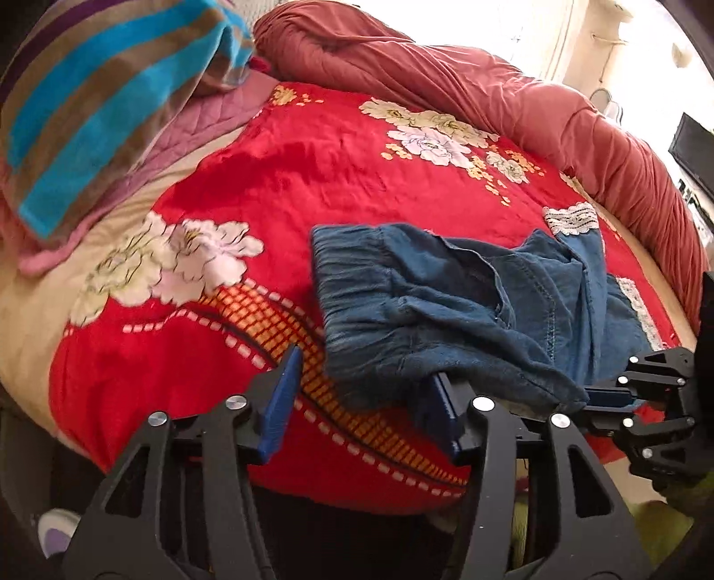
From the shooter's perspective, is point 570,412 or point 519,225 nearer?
point 570,412

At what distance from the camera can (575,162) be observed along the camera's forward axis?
0.58 m

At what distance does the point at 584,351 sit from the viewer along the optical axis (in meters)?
0.17

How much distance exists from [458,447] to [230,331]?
120 mm

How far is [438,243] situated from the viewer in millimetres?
169

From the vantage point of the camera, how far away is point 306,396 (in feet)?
0.43

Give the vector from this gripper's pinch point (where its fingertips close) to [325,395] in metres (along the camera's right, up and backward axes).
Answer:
(-0.016, -0.023, -0.005)

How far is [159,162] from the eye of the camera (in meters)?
0.28

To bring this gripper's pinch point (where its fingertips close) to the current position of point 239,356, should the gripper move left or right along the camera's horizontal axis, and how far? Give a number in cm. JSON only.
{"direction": "left", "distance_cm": 5.9}

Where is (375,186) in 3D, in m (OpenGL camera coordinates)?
(0.022, 0.112, -0.300)

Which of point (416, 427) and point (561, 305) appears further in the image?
point (561, 305)

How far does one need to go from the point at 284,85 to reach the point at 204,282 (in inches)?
21.60

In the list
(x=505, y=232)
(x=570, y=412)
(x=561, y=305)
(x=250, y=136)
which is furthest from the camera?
(x=250, y=136)

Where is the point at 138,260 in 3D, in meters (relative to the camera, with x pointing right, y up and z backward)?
(-0.169, 0.019, -0.164)

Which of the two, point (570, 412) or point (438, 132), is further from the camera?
point (438, 132)

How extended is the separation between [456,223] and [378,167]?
0.410 feet

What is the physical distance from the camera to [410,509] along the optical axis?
0.381ft

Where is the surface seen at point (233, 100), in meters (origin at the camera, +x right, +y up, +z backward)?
(-0.227, 0.343, -0.387)

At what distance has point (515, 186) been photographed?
0.42m

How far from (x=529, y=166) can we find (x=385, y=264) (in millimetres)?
618

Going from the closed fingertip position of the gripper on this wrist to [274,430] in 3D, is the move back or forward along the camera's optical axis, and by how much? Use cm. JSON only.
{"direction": "back", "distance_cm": 5.8}

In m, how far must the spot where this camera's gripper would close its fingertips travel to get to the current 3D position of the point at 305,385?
0.03

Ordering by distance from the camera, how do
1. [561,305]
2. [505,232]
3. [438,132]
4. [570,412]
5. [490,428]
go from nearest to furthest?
[490,428] → [570,412] → [561,305] → [505,232] → [438,132]

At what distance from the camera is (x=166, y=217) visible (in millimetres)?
200

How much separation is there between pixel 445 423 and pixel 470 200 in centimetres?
31.3

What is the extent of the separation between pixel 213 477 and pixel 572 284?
30.0cm

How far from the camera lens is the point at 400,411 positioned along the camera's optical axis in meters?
0.14
